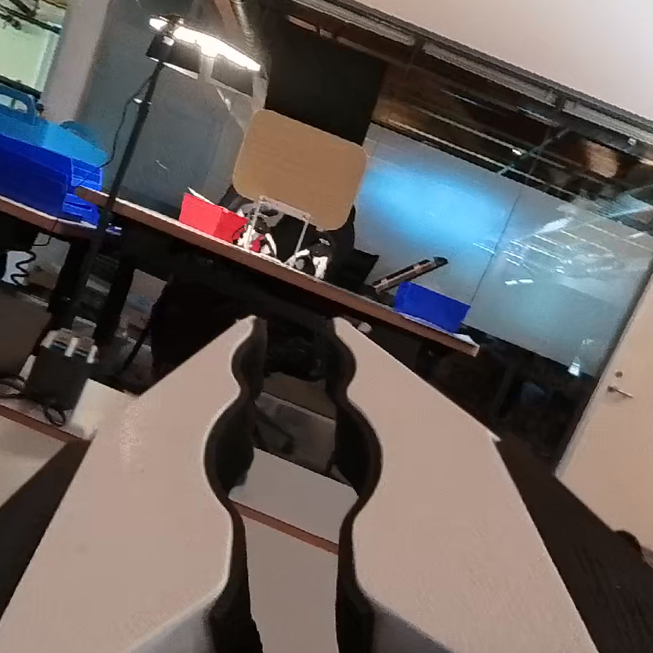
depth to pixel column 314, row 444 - 338 cm
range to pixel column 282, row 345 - 183 cm
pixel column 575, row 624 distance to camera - 7 cm
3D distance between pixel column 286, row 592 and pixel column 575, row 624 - 35 cm
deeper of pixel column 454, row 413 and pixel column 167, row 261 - pixel column 167, row 261
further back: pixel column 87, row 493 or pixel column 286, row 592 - pixel column 286, row 592
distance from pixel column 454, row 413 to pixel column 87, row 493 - 6 cm
